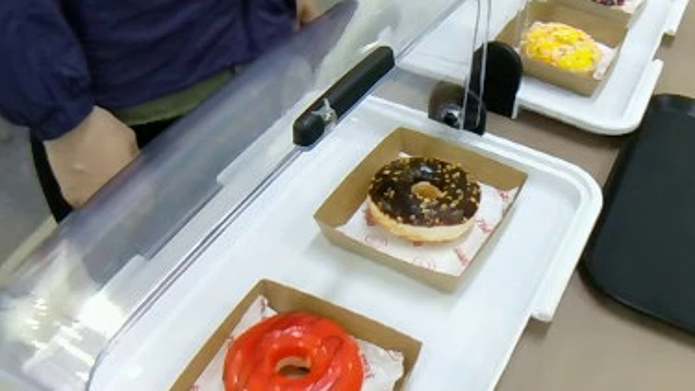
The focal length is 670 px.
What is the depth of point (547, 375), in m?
0.48
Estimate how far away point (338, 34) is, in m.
0.44
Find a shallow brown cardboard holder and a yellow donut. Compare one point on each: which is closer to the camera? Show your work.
Shallow brown cardboard holder: at (408, 141), depth ~ 60.4 cm
Yellow donut: at (560, 47), depth ~ 73.2 cm
Comparison: 60.4 < 73.2
Answer: shallow brown cardboard holder
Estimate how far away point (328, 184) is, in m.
0.59
